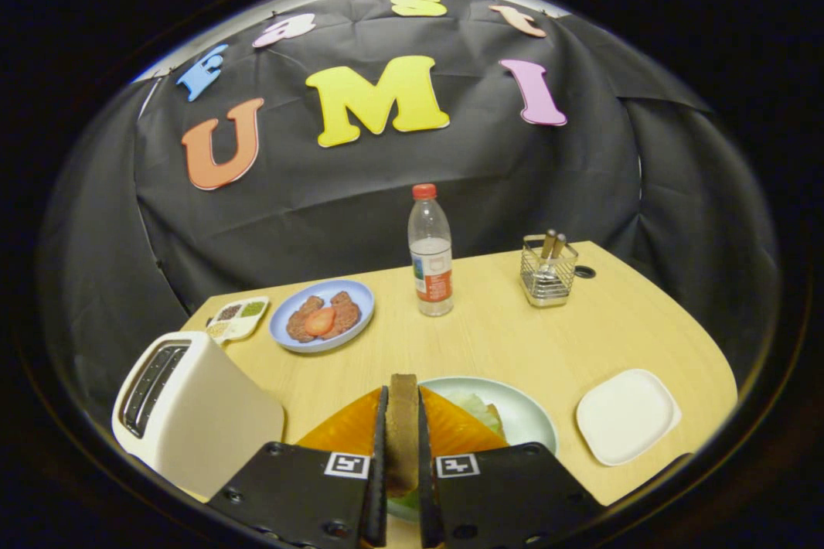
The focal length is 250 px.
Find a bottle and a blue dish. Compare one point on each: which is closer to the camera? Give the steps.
Bottle: at (430, 240), depth ~ 34.4 cm
Blue dish: at (327, 288), depth ~ 50.0 cm
Compare the depths: 34.4 < 50.0
Answer: bottle
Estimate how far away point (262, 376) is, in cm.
30.5
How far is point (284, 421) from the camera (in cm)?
23.3
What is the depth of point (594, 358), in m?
0.257
